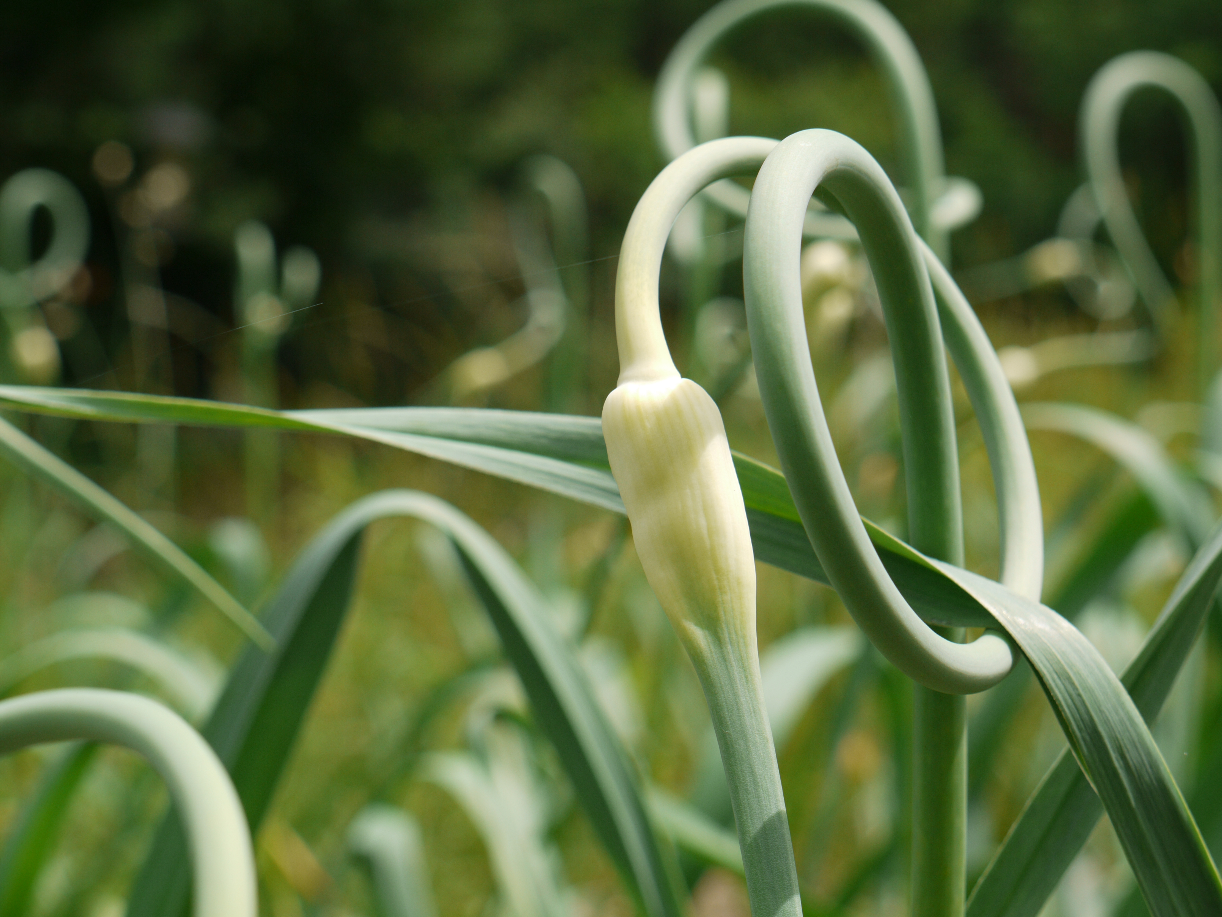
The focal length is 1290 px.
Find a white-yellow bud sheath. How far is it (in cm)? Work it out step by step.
Pixel: (683, 505)
Edges: (647, 383), (722, 630)
Size in pixels = √((722 - 647)² + (630 - 383)²) = 258 px
Physical size ≈ 3.6 cm
Depth = focal length · physical size / size in pixels = 1290 · 3.6 / 258 = 18.0 cm
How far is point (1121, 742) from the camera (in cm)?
20.4
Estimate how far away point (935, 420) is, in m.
0.217
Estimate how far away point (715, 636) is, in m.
0.181
